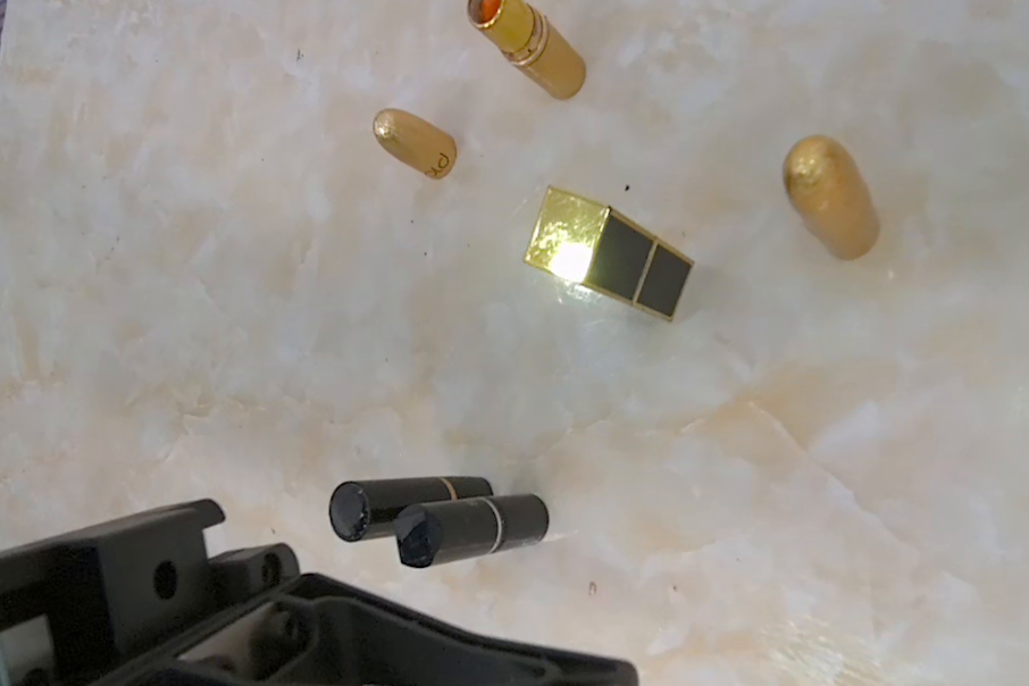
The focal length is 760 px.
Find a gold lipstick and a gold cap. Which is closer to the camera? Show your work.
Gold lipstick: at (520, 32), depth ≈ 26.4 cm
Gold cap: at (423, 145), depth ≈ 31.8 cm
Compare the depths: 26.4 < 31.8
Answer: gold lipstick
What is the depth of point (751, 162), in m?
0.271
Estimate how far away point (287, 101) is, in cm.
38.6
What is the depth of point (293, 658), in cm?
13.8
